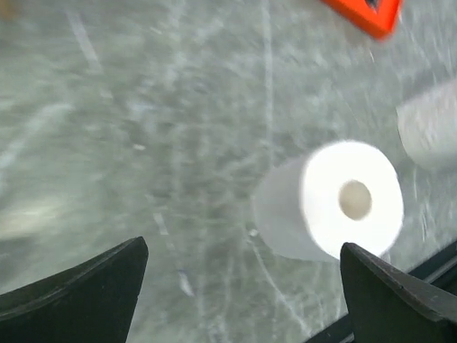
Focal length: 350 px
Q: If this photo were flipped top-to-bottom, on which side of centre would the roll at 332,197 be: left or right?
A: Right.
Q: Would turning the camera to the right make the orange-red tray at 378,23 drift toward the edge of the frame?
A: No.
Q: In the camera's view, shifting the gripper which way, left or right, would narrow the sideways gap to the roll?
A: Right.
